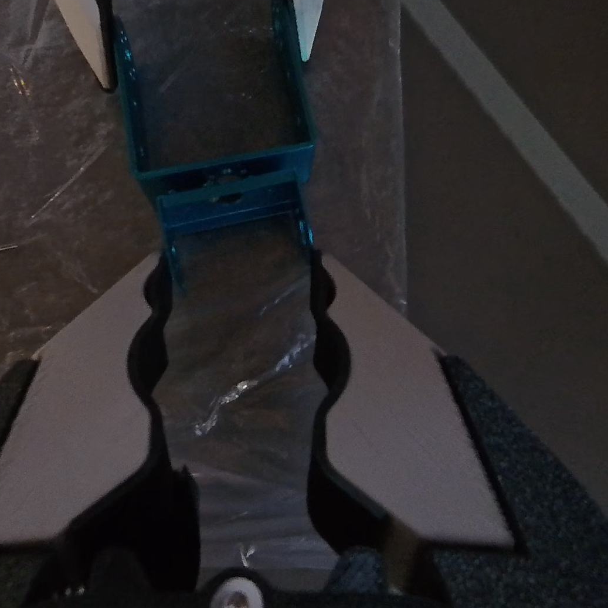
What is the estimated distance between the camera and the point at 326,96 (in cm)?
17.2

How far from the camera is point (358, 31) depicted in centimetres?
17.7

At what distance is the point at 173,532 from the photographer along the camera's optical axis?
0.140m

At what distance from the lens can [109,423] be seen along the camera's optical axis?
7.4 cm

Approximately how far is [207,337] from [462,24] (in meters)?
0.147

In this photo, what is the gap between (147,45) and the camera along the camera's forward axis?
6.67 inches

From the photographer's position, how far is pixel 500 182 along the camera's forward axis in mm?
172

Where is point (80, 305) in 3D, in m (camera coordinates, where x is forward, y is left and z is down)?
(0.151, 0.076, 0.001)

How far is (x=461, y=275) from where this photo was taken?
16.4 centimetres

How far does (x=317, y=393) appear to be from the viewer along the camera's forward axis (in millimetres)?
153

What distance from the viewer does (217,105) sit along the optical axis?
0.168 metres

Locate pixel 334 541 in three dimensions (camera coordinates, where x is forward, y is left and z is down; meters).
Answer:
(0.078, -0.004, 0.038)

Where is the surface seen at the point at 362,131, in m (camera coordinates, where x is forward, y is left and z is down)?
(0.171, -0.019, -0.061)
